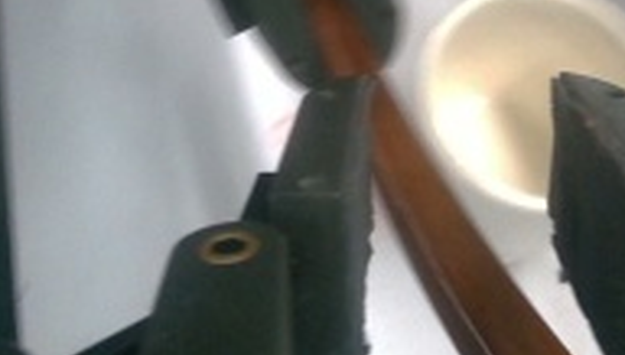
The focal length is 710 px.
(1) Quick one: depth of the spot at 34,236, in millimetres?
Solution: 228 mm
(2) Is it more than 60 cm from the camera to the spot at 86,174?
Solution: no
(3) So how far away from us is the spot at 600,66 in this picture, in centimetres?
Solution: 18.5 cm
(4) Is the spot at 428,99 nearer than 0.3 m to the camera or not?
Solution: yes
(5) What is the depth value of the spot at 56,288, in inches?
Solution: 8.8 in
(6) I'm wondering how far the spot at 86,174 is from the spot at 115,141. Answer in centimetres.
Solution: 1.3 cm
